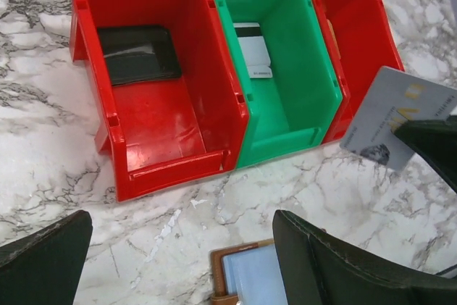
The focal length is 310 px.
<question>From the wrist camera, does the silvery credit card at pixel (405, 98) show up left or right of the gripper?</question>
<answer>Looks like right.</answer>
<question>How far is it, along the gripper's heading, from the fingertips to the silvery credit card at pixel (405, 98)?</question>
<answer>Estimated 102 millimetres.</answer>
